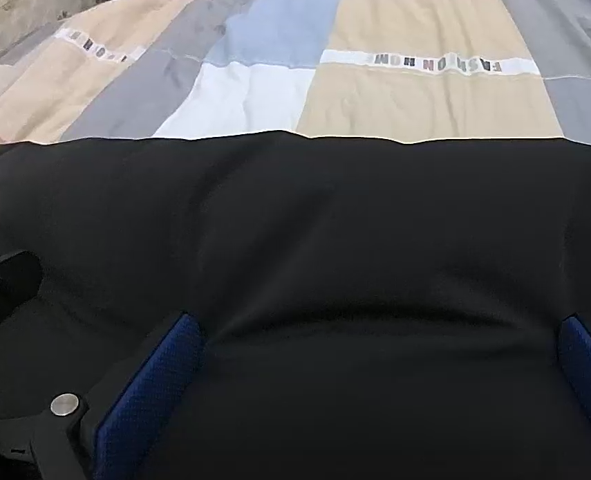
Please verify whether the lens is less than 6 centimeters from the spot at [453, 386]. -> No
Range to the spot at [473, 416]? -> 8.7 centimeters
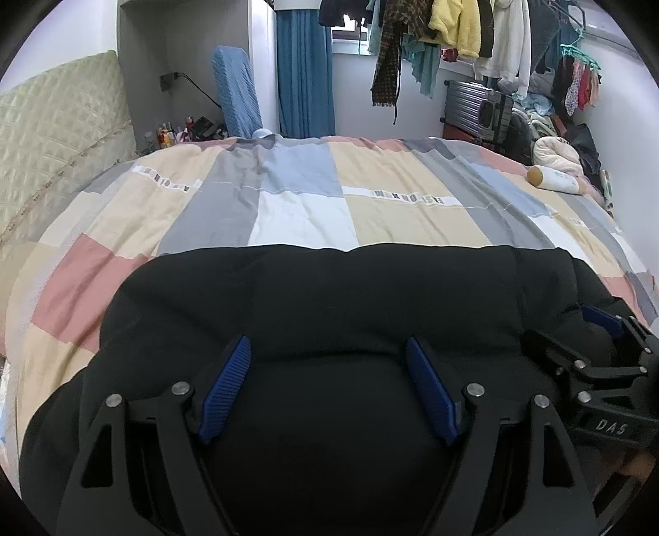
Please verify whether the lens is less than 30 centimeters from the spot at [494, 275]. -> Yes
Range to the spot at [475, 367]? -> 10.8 centimeters
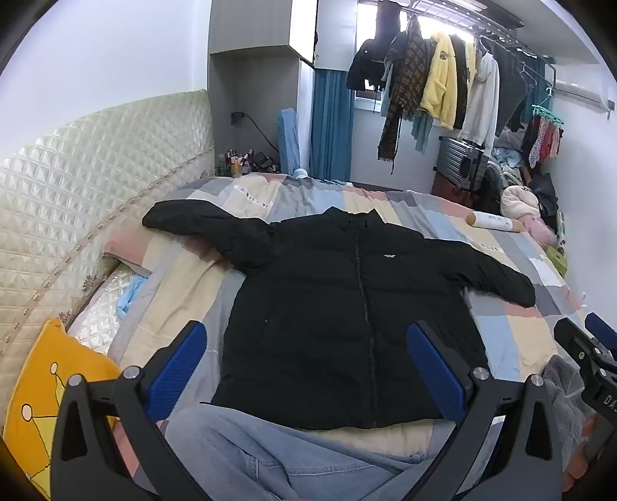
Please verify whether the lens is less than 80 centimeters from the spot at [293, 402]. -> Yes
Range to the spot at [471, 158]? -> 155.7 centimeters
